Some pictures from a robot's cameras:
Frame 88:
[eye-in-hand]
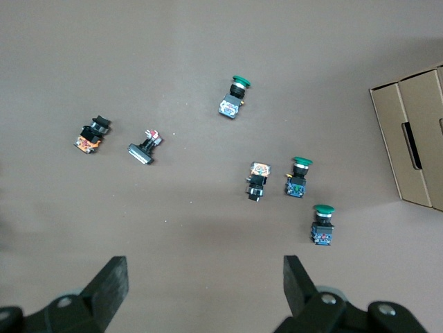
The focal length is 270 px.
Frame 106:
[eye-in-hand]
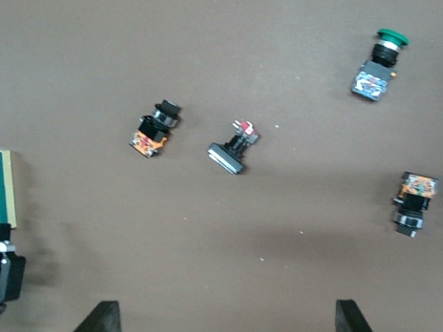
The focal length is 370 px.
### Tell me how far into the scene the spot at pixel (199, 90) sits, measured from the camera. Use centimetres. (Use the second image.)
49.9 cm

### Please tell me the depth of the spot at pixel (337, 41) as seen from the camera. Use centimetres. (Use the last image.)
45.0 cm

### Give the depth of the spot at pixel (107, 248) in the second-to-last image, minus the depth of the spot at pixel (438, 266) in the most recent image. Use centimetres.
12.2 cm

